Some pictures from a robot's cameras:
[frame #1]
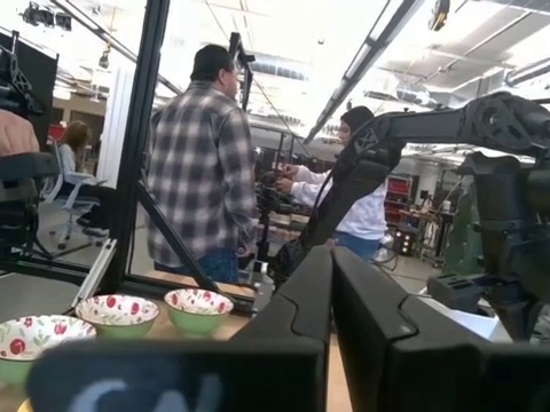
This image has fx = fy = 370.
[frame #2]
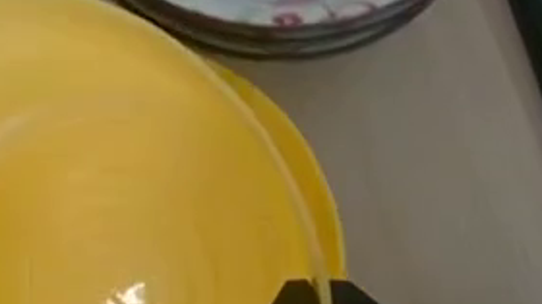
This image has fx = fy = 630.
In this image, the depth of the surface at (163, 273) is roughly 0.138 m.
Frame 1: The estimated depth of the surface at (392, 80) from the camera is 4.497 m.
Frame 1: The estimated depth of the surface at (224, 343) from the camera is 0.034 m.
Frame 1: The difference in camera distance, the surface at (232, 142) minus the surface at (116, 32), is -2.969 m.
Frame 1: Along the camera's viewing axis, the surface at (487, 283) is 0.395 m out.
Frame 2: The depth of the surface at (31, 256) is 0.139 m.
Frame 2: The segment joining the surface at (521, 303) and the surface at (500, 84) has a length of 0.084 m.
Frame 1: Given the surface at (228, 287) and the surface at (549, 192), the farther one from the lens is the surface at (228, 287).
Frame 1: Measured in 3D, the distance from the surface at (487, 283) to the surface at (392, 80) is 4.580 m.
